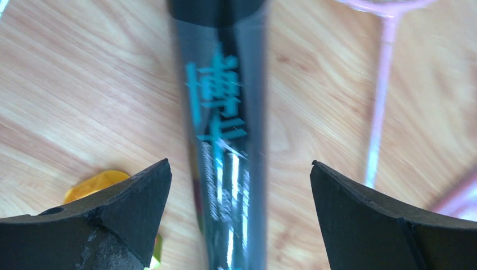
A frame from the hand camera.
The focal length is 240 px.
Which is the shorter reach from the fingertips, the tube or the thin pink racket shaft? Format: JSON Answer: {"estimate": "tube"}
